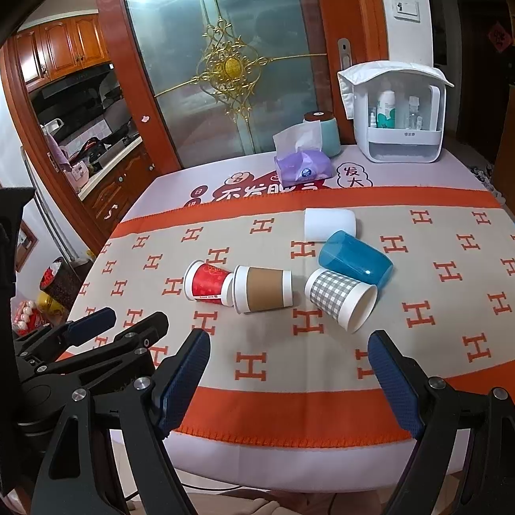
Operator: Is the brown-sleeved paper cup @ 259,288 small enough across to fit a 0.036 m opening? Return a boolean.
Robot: False
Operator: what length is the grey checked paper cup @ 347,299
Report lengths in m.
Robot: At its longest, the grey checked paper cup @ 347,299 measures roughly 0.106 m.
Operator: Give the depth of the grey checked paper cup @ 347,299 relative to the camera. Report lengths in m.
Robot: The distance from the camera to the grey checked paper cup @ 347,299 is 0.307 m.
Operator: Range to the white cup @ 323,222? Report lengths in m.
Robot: From where the picture was taken, the white cup @ 323,222 is about 0.432 m away.
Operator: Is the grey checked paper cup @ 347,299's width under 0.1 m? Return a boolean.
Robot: True
